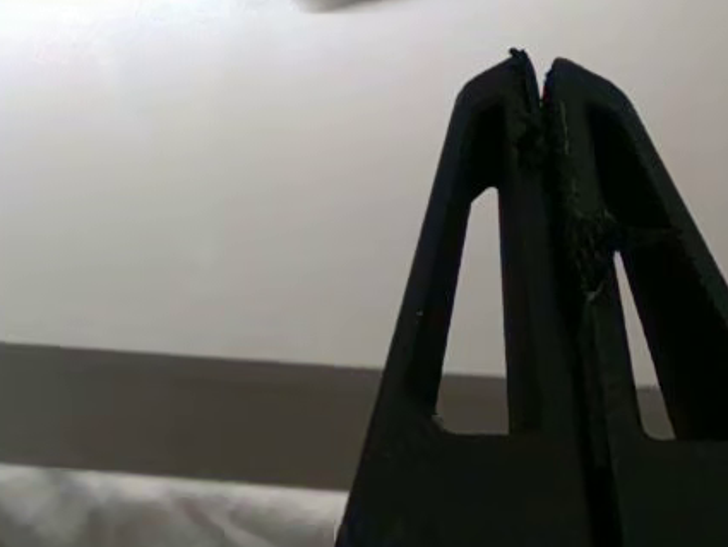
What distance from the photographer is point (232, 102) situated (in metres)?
0.588

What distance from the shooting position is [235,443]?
0.501 meters

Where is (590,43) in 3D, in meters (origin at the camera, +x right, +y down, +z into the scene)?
(0.124, -0.125, 0.598)

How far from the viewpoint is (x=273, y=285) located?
489mm

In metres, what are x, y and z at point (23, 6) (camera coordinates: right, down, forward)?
(-0.204, -0.161, 0.678)

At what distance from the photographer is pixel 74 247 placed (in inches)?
20.34

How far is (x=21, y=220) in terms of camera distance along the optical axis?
0.534 metres

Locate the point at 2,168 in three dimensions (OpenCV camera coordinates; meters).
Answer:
(-0.176, -0.052, 0.562)

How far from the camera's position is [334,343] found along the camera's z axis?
45.9 centimetres

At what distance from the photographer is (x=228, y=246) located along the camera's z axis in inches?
19.99

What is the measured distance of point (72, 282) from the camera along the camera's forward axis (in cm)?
50.2

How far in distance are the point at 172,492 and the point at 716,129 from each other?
46.1 cm

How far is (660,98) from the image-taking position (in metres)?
0.559
